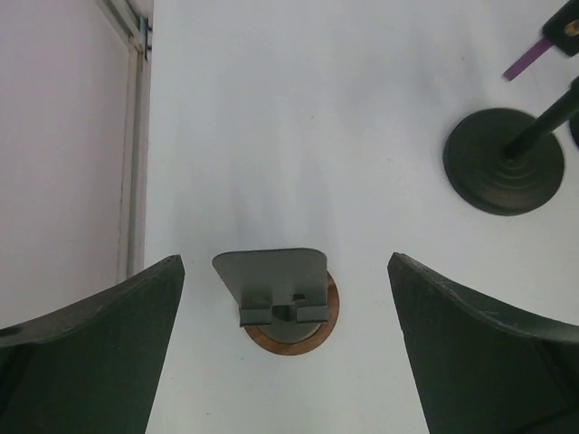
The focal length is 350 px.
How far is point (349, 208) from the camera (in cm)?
35.5
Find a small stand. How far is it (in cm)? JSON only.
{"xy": [503, 154], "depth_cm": 34.0}
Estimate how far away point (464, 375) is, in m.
0.092
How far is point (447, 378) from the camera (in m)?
0.102
